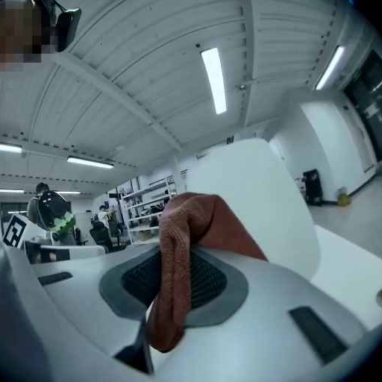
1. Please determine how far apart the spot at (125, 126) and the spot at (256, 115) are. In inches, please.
134.6
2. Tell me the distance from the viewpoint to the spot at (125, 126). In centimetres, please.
190.1
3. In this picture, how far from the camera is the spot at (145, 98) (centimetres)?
147.4
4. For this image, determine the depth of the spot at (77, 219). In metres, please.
3.718
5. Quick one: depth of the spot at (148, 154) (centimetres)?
338.1
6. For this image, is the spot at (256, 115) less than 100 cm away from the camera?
no
